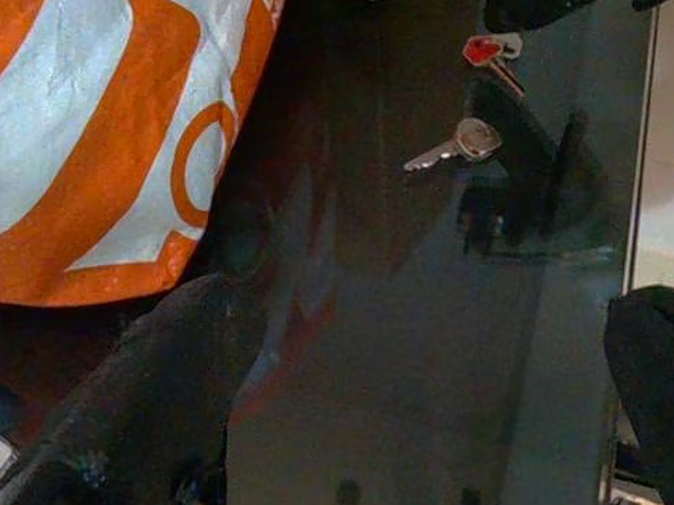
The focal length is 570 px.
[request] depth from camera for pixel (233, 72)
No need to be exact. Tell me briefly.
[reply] The distance from the camera to pixel (233, 72) is 28 cm.
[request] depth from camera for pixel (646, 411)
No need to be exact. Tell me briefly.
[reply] The distance from the camera to pixel (646, 411) is 8 cm.
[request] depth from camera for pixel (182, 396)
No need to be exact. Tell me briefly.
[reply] The distance from the camera to pixel (182, 396) is 7 cm.
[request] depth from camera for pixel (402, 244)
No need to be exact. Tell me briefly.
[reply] The distance from the camera to pixel (402, 244) is 29 cm.
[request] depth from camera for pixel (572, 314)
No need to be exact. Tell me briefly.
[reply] The distance from the camera to pixel (572, 314) is 27 cm.
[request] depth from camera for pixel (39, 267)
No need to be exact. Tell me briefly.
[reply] The distance from the camera to pixel (39, 267) is 22 cm.
